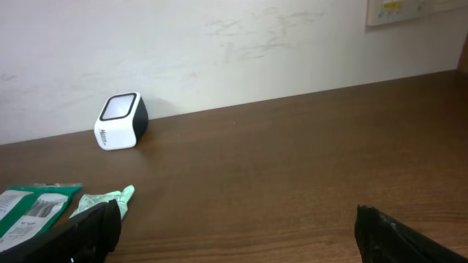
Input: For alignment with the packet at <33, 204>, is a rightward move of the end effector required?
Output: no
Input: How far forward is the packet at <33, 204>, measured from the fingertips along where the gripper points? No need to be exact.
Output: 21 centimeters
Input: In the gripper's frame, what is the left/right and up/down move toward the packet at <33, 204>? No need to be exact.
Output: 31 centimeters to the left, then 19 centimeters down
